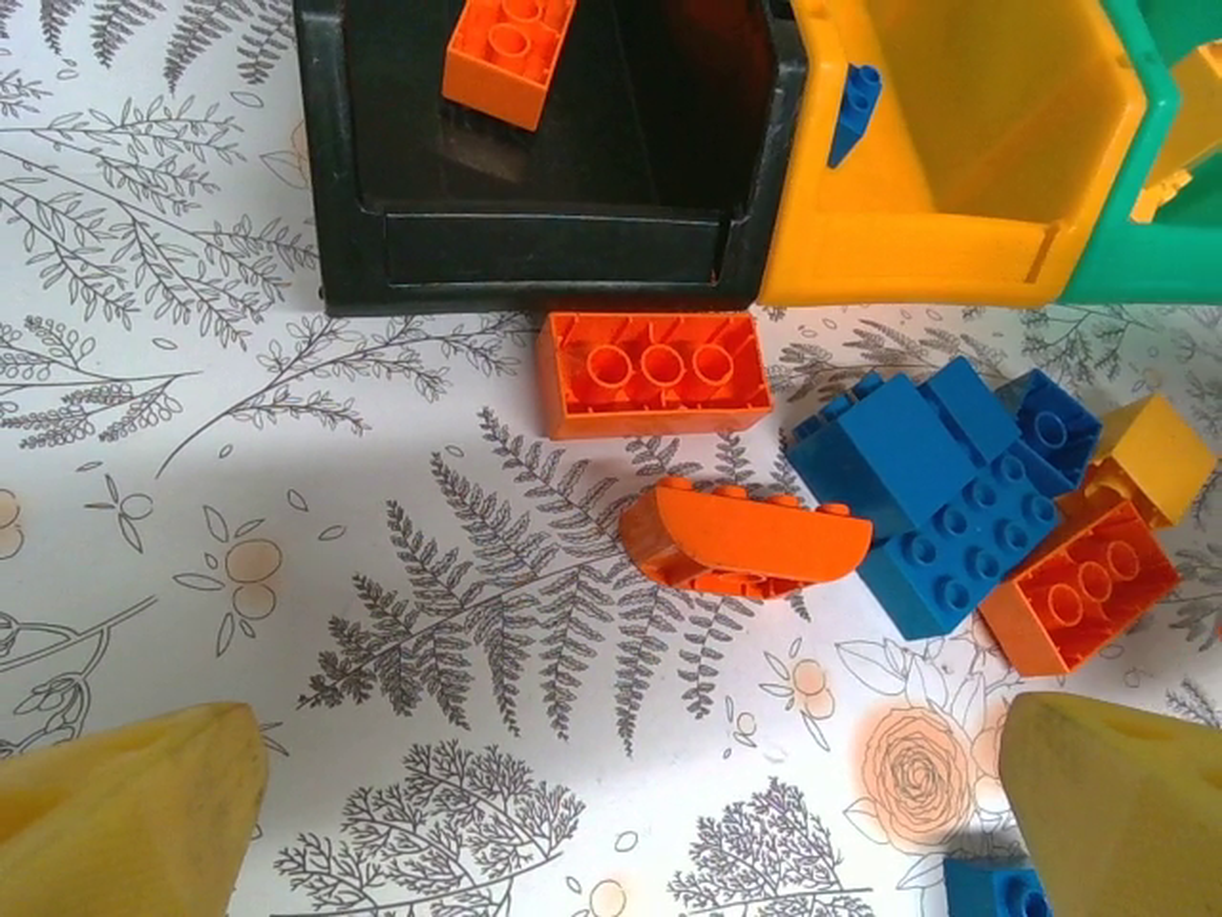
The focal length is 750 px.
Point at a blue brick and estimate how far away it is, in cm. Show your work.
Position in the image: (930, 574)
Edges: (938, 513), (992, 589)
Apparent size = sqrt((992 - 938)**2 + (589 - 513)**2) = 93 px
True size ~ 2.9 cm
Depth = focal length * true size / apparent size = 750 * 2.9 / 93 = 23.4 cm
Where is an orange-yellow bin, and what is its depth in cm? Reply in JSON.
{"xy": [969, 195], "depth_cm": 28.0}
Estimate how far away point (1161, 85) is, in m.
0.228
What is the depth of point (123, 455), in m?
0.183
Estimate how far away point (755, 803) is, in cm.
20.2
